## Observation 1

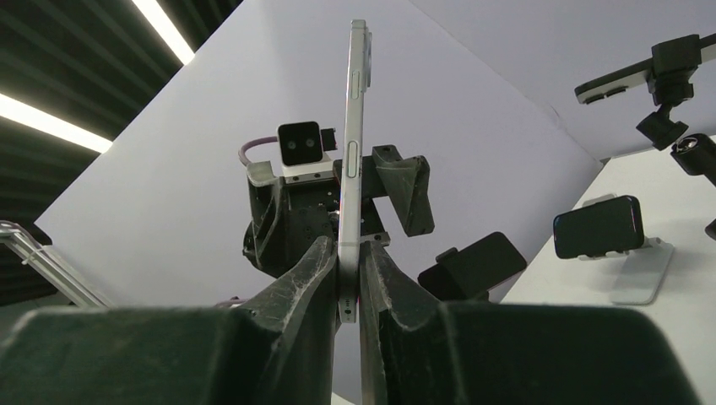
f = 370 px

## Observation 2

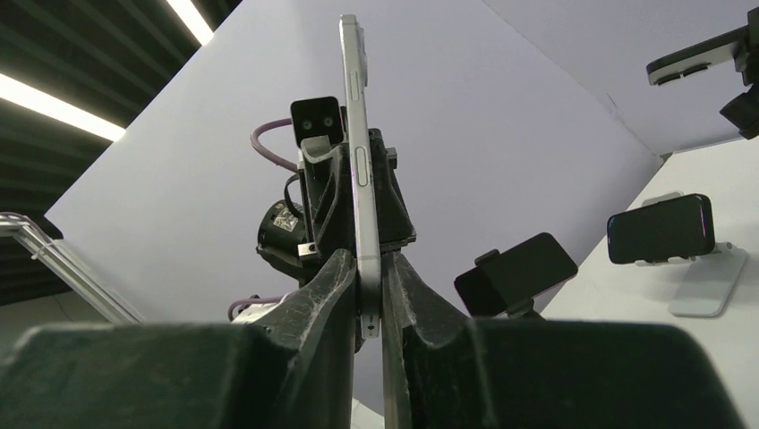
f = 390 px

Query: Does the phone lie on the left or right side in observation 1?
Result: right
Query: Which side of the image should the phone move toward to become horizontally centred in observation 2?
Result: left
